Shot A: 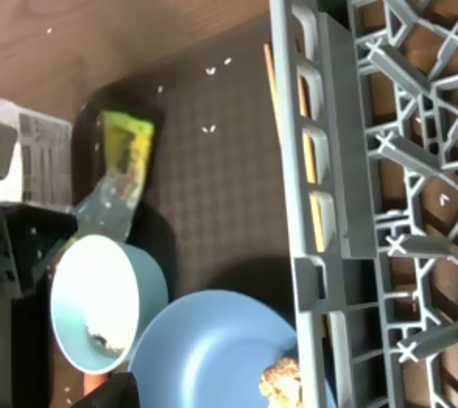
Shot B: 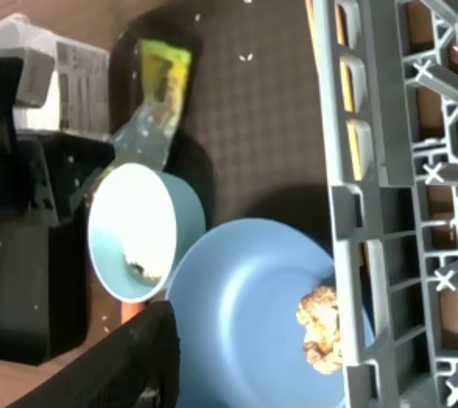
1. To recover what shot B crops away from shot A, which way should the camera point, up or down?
Up
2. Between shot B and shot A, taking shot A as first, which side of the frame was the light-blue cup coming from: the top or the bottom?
The bottom
